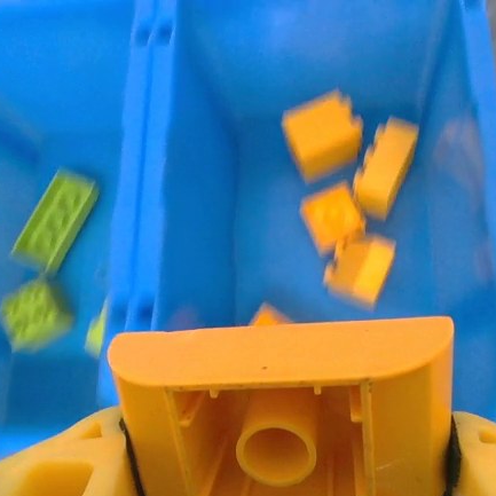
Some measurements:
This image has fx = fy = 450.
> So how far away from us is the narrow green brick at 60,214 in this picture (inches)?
about 12.1 inches
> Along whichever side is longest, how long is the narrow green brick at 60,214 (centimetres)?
about 6.9 centimetres
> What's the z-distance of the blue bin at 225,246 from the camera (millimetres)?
about 272 millimetres
